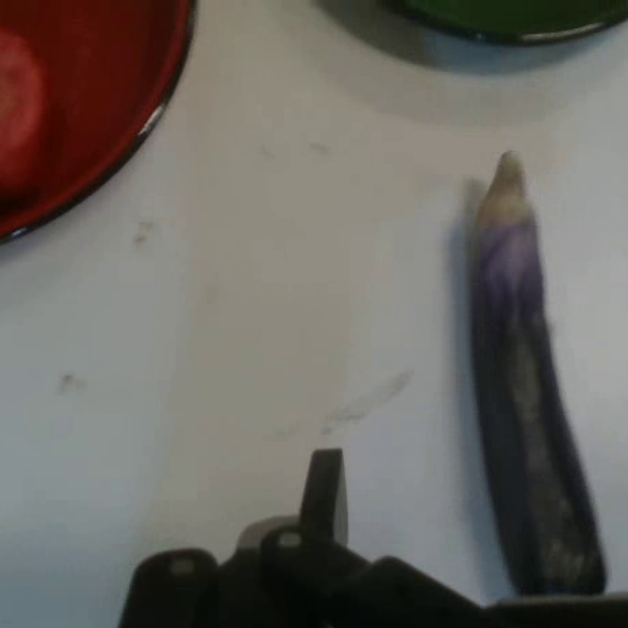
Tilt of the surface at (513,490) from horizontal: 58 deg
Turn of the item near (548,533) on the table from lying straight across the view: 81 deg
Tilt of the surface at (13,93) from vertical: 61 deg
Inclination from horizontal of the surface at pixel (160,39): 54 deg
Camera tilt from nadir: 9 deg
